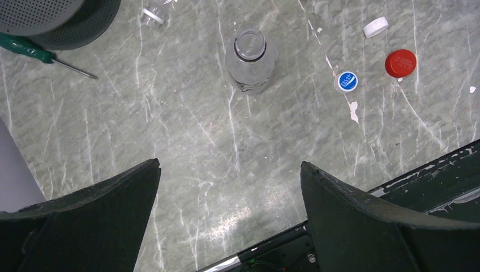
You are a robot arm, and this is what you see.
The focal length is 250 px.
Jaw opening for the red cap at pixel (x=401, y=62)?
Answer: Approximately 4.3 cm
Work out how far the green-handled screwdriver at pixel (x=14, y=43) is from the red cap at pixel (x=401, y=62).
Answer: Approximately 56.7 cm
